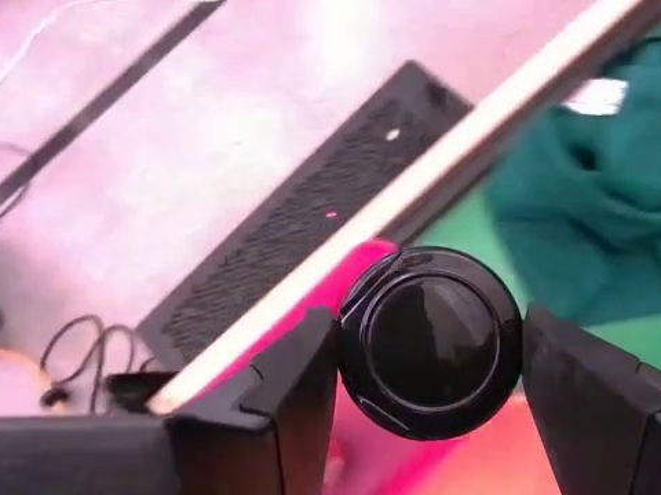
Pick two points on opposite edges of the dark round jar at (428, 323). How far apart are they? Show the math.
Physical size: about 4.3 cm
Endpoints: (428, 246), (428, 440)
Size in pixels = 440 - 246 = 194 px
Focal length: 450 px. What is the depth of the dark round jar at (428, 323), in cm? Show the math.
Depth = focal length * physical size / size in pixels = 450 * 4.3 / 194 = 10.0 cm
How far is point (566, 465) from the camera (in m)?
0.080
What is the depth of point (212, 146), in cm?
128.0
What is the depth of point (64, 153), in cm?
138.6
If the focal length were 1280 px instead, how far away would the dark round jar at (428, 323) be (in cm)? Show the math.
Depth = focal length * physical size / size in pixels = 1280 * 4.3 / 194 = 28.4 cm
